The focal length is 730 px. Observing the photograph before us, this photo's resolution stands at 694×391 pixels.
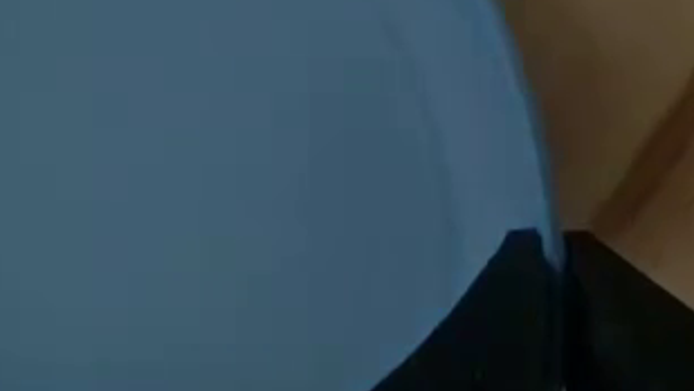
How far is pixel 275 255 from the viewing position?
0.143 m

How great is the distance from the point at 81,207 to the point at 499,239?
89 mm

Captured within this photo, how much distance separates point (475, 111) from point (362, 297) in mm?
42

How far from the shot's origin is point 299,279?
0.142 metres

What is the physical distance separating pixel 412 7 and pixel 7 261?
108 millimetres

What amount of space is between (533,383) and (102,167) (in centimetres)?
11.4

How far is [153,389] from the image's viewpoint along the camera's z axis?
16.4cm

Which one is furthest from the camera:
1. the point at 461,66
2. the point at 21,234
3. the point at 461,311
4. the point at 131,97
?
the point at 21,234

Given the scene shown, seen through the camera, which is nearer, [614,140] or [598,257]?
[598,257]

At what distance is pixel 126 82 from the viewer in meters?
0.147

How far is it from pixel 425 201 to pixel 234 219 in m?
0.040

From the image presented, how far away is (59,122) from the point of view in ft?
0.514

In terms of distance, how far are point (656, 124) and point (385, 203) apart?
0.159 feet

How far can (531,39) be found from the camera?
117 millimetres

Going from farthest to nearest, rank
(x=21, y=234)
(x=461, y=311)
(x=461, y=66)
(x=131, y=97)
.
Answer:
(x=21, y=234)
(x=131, y=97)
(x=461, y=66)
(x=461, y=311)

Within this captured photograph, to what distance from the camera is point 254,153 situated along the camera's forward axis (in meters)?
0.139

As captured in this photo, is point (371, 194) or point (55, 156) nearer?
point (371, 194)

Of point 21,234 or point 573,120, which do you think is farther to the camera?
point 21,234

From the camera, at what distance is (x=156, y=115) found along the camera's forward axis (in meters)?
0.146

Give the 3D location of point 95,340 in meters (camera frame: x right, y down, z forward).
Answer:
(-0.051, 0.030, 0.168)

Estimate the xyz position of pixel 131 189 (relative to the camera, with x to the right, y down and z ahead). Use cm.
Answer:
(-4.1, -0.1, 15.4)

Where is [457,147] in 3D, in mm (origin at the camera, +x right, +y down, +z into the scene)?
(18, -8, 119)

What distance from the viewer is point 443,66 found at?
11.6cm
